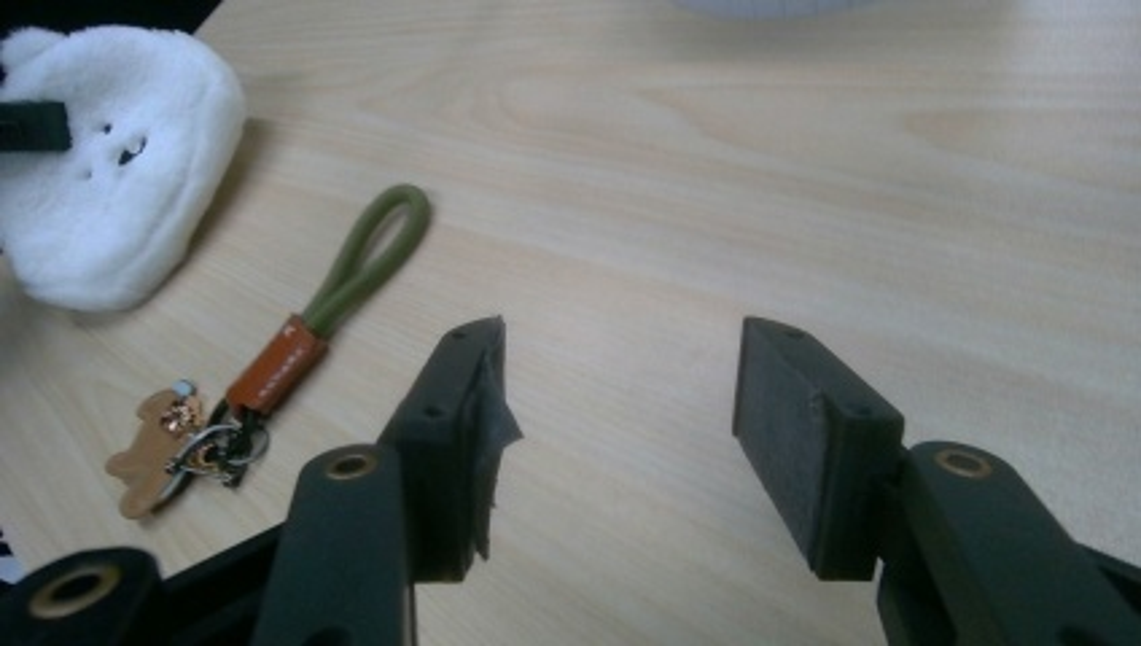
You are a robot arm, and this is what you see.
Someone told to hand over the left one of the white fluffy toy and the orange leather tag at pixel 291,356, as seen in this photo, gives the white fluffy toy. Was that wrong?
No.
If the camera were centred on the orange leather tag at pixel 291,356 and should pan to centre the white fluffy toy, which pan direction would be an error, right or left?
Right.
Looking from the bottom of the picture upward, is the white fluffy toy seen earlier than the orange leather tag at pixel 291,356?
No.
